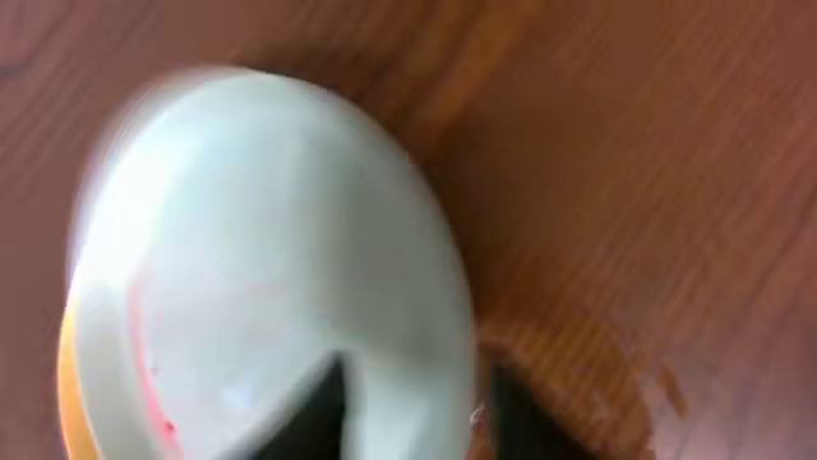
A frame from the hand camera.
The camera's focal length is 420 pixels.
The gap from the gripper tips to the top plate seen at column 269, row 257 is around 9.6 cm.
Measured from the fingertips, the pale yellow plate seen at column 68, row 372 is 17.5 cm away.
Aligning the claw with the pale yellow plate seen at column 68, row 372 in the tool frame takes 14.9 cm to the left and 6.2 cm down.
